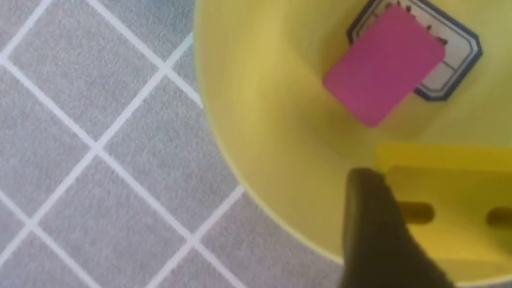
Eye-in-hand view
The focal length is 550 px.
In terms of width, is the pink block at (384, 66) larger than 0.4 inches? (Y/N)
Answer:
Y
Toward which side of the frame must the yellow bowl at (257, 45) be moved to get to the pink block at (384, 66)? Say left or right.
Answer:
Right
